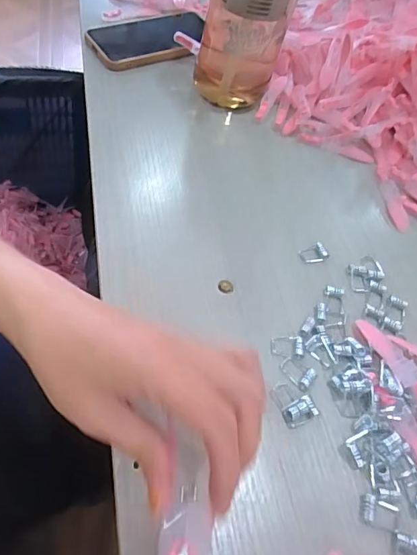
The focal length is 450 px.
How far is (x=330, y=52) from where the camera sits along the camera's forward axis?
18.79 inches

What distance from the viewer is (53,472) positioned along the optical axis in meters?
0.48

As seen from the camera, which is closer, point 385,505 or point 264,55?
point 385,505

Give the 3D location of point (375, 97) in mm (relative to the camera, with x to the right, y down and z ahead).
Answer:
(173, -190, 470)

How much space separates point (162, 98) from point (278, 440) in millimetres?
348

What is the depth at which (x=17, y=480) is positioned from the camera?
46.8cm

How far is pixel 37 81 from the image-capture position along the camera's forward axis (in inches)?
36.93

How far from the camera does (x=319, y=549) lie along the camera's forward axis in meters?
0.28

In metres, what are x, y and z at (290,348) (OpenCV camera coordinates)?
(0.056, 0.049, 0.331)

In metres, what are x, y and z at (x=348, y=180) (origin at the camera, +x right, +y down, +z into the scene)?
(0.134, -0.095, 0.438)

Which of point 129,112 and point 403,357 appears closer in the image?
point 403,357

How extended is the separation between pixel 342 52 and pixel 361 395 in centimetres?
35.0

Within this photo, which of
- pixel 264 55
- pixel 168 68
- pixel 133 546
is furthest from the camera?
pixel 168 68

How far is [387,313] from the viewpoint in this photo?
36.4 cm

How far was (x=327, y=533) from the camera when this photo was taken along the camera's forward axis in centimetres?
28.0

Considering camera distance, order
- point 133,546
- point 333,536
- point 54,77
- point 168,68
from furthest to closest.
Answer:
point 54,77, point 168,68, point 333,536, point 133,546

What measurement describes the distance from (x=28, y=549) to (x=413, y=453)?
40.6 centimetres

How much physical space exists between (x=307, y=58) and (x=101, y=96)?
0.23 m

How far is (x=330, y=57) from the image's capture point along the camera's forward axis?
0.47 metres

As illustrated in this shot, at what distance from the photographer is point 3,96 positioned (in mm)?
950

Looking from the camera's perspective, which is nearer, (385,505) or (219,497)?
(219,497)

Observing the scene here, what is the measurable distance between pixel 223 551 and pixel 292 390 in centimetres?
10.2

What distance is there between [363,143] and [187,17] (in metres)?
0.27
